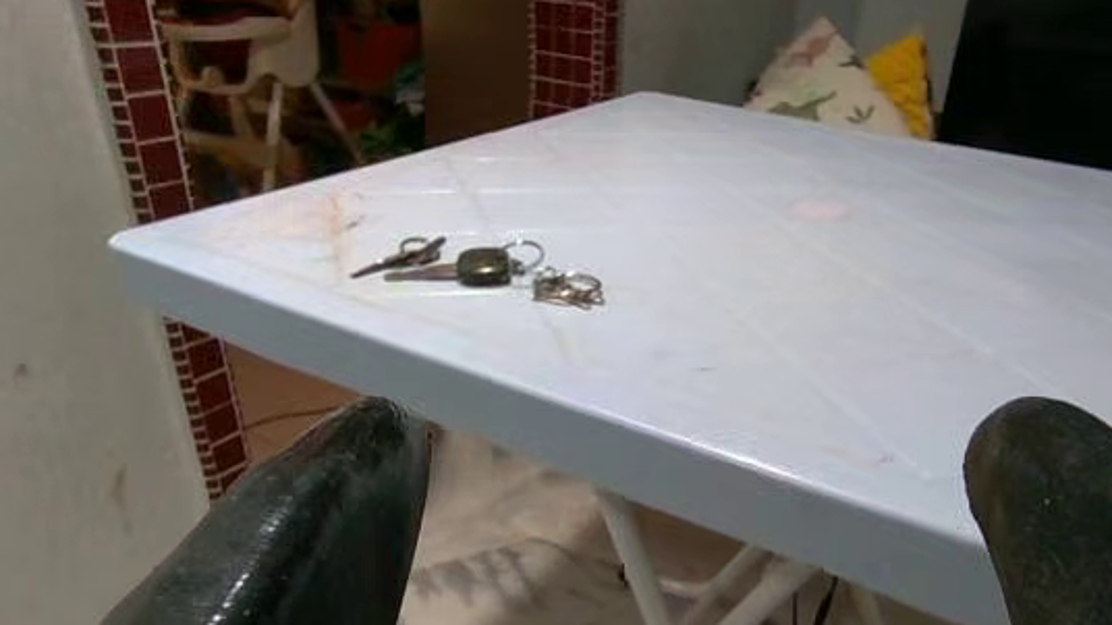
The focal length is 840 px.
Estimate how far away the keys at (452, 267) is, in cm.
52.1
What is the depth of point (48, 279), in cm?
88.8
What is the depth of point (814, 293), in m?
0.52
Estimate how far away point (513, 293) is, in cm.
49.4
